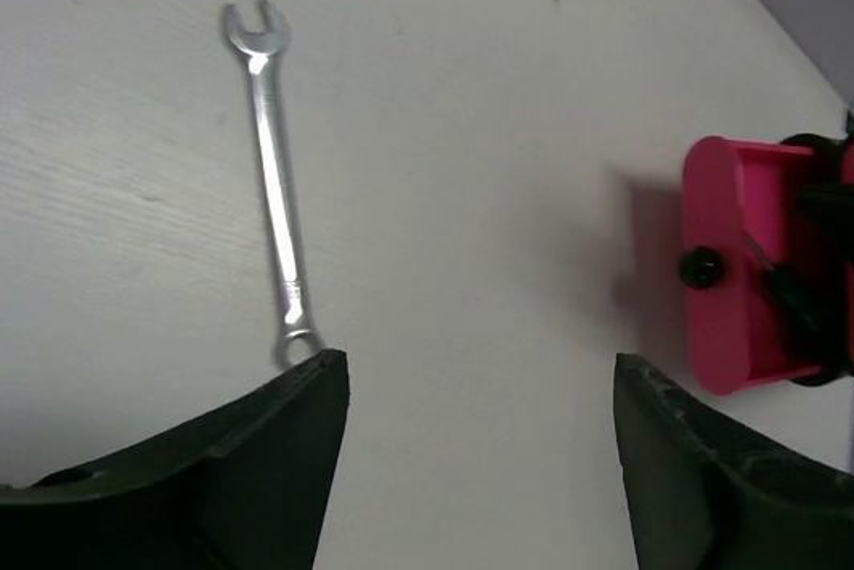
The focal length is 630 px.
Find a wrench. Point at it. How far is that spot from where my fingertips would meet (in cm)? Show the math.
Where the fingertips would meet: at (478, 364), depth ≈ 14.9 cm
Wrench: at (262, 50), depth ≈ 31.5 cm
Forward = object depth − fingertip depth = 31.5 − 14.9 = 16.6 cm
Right of the fingertips ≈ -11.5 cm
Down from the fingertips ≈ -13.9 cm
Total distance = √(forward² + right² + down²) = √(16.6² + (-11.5)² + (-13.9)²) = 24.5 cm
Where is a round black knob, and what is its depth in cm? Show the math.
Position in the image: (700, 267)
Opposite edges: (679, 275), (723, 260)
Size in pixels = √((723 − 679)² + (275 − 260)²) = 46 px
Physical size ≈ 3.2 cm
Depth = focal length × physical size ÷ size in pixels = 630 × 3.2 ÷ 46 = 43.8 cm
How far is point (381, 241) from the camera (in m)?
0.36
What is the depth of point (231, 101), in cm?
30.8
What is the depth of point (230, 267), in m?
0.31
